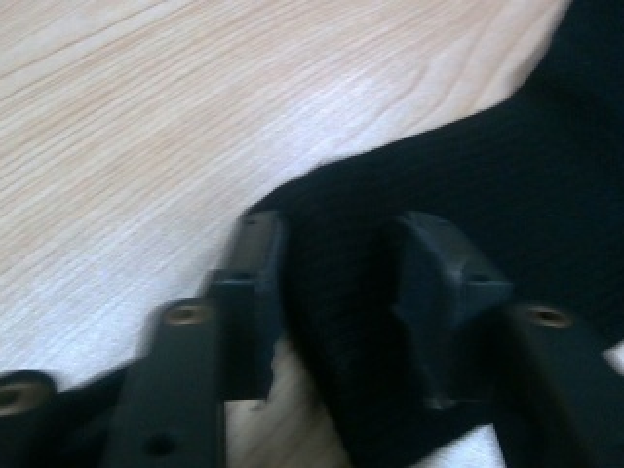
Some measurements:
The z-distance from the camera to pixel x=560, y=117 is 12 cm.
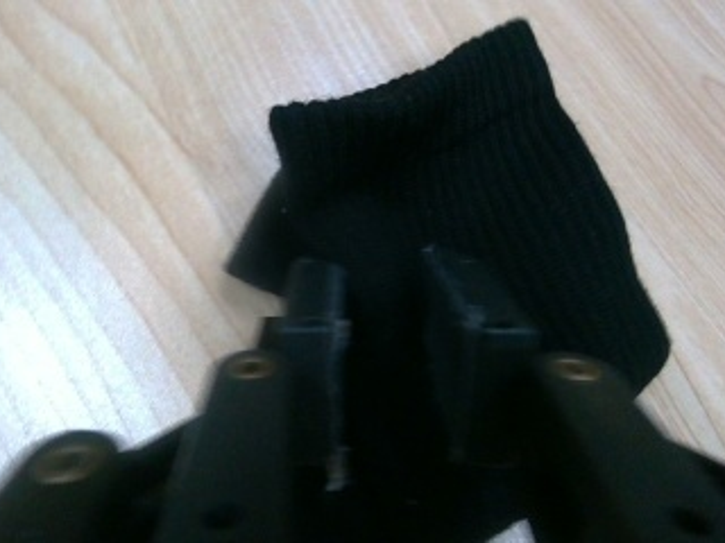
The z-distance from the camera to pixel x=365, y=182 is 10 cm.
